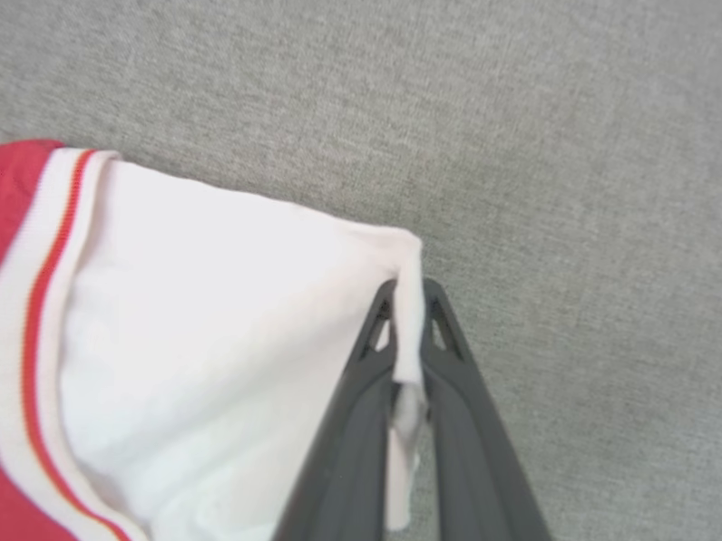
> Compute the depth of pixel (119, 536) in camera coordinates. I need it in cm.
13.3 cm
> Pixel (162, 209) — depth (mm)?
138 mm
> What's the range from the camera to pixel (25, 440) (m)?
0.131 m
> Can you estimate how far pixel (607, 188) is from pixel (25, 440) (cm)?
20.1 cm
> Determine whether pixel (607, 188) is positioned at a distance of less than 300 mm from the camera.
Yes
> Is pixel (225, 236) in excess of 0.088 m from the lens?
Yes
